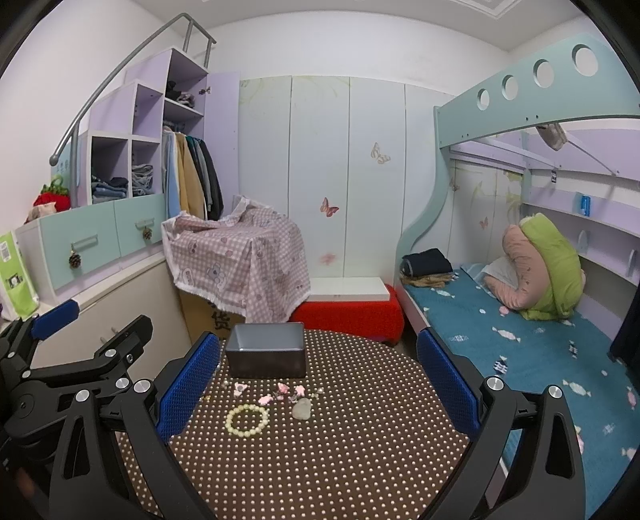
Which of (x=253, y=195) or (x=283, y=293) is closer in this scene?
(x=283, y=293)

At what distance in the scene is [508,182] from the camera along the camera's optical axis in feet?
4.84

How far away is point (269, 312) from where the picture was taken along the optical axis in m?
1.04

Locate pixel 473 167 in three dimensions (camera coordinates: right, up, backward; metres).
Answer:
(1.187, 0.750, -1.479)

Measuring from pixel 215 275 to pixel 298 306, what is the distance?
620 mm

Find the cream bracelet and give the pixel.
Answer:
[247,419]

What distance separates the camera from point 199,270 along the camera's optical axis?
1022 millimetres

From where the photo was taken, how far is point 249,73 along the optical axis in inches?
53.42

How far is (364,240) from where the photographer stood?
5.661 ft

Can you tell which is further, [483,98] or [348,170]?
[348,170]

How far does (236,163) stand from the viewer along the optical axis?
59.96 inches

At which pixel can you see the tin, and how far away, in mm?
(266, 355), 403 mm

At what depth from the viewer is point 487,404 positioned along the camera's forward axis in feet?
0.19

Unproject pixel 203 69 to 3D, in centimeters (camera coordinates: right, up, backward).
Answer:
(-78.0, 136.9, -117.4)

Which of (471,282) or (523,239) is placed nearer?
(523,239)

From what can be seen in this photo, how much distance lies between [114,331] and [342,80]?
6.325 feet

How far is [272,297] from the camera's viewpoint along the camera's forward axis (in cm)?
112.0

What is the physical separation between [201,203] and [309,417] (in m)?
1.29

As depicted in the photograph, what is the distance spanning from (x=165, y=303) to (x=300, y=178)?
115.0cm
